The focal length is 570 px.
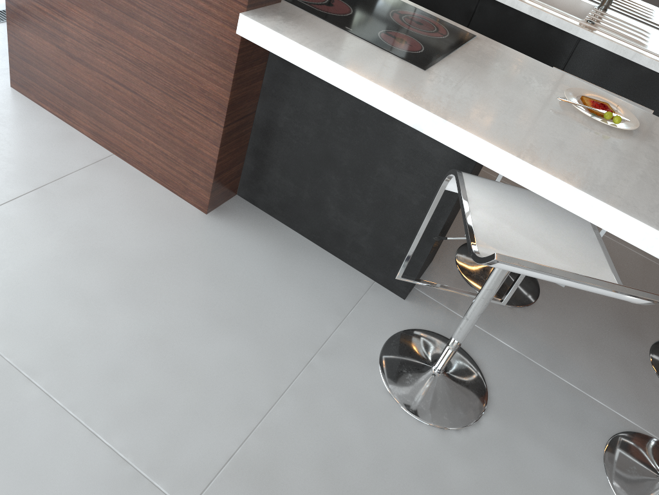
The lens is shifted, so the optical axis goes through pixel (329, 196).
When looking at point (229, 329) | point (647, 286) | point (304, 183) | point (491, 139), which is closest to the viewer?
point (491, 139)

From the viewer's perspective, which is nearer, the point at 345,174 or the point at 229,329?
the point at 229,329

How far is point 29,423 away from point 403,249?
1.16 metres

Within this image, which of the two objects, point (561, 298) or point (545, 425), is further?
point (561, 298)

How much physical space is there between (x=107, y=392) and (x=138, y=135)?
95 cm

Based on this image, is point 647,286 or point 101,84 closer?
point 101,84

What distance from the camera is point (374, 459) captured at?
1.48m

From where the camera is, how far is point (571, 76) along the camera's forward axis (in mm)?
2034

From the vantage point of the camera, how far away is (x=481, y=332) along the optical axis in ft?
6.41

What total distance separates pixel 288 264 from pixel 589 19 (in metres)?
1.89

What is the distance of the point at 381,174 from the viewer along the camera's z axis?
1809mm

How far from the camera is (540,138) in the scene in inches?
58.0

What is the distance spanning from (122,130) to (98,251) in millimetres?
514

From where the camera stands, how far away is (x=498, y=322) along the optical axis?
2.02 m

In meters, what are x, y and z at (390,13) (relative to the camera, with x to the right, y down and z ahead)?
(0.21, -0.62, 1.93)

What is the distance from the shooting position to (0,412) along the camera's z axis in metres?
1.31

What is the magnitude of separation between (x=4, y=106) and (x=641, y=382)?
2.56 m

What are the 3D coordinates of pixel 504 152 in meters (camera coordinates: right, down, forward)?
(0.42, -0.11, 1.36)

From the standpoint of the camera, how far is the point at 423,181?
1743 millimetres

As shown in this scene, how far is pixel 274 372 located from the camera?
1.60m

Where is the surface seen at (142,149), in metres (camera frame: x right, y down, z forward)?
(-0.68, -0.17, 2.06)

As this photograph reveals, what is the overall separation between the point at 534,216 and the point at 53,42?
1.75 metres

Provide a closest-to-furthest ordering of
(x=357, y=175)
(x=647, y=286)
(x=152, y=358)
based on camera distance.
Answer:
(x=152, y=358) < (x=357, y=175) < (x=647, y=286)
